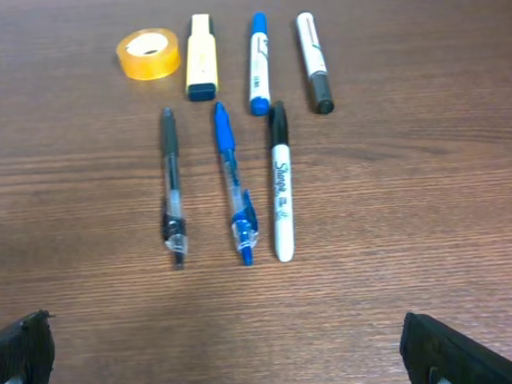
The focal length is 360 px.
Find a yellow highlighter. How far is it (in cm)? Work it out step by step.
Position in the image: (202, 50)
Edges: (187, 57), (216, 57)
Span in pixels = 216 - 187 = 29 px
True span ~ 2.6 cm
Distance from the camera = focal length * true span / span in pixels = 360 * 2.6 / 29 = 32.3 cm
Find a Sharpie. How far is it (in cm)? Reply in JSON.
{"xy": [279, 183], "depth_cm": 23.8}
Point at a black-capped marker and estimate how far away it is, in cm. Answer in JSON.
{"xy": [312, 61], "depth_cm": 30.9}
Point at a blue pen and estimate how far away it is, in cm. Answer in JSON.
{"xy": [234, 183], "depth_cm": 24.4}
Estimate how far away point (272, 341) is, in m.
0.191
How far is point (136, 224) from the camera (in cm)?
23.7
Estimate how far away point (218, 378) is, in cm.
18.2
